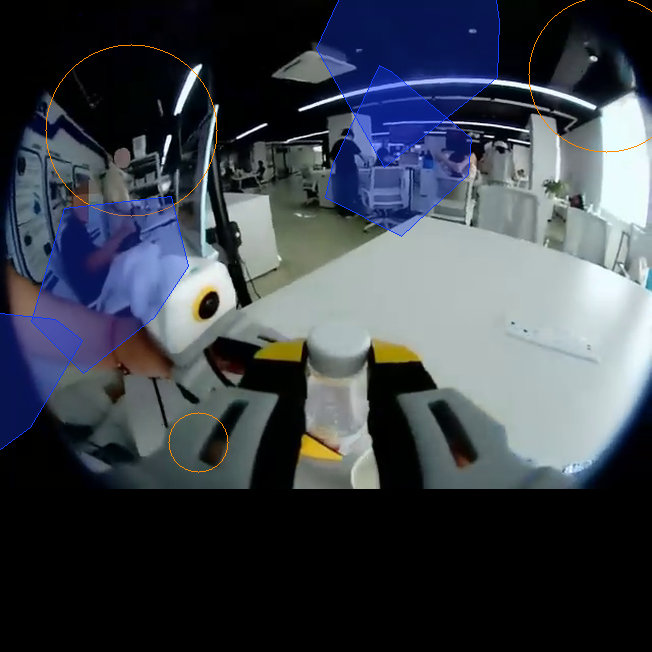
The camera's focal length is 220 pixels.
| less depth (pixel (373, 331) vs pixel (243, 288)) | pixel (373, 331) |
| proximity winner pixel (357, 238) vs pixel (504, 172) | pixel (504, 172) |
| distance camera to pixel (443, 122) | 4.3 m |
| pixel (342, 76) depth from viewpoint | 3.2 m |
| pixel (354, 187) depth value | 3.4 m |
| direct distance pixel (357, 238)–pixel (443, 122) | 4.3 m |
